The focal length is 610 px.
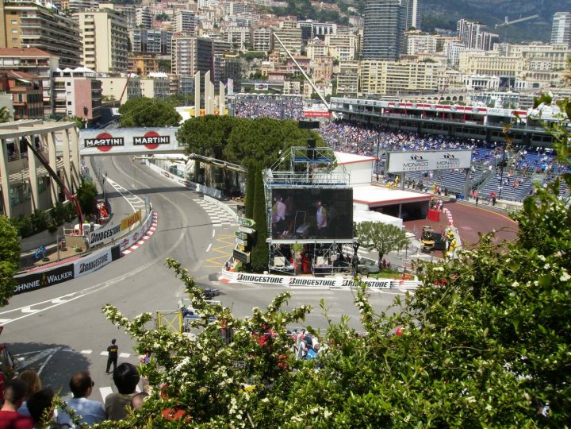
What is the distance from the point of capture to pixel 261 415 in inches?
299

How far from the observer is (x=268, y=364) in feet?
28.6

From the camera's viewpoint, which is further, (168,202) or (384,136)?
(384,136)

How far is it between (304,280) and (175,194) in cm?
2608

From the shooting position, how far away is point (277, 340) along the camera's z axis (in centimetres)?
883

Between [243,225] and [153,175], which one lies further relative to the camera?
[153,175]

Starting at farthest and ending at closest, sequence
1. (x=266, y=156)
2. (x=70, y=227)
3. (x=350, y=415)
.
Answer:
(x=266, y=156), (x=70, y=227), (x=350, y=415)

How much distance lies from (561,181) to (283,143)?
3948 centimetres

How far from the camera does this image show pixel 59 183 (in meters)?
35.3

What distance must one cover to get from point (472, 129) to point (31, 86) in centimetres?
5266

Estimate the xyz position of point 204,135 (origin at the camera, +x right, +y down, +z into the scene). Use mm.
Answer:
(-6730, -6533, 50312)

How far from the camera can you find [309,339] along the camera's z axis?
18078 mm

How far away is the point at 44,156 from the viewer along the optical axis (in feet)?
128

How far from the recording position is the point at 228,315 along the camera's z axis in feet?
29.7

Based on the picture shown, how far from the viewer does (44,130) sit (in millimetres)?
34156

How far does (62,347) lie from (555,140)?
17.8 m

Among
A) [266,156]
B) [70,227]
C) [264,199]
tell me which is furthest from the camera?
[266,156]

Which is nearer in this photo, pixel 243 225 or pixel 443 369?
pixel 443 369

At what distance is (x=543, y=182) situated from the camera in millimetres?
50656

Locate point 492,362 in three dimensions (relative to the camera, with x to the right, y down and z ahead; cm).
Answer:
(251, 180, 738)

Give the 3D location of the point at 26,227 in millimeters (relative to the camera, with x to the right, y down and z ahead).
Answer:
(-13315, 673, 31250)

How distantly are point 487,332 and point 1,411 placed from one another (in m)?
6.11

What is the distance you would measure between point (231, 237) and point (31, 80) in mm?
48905
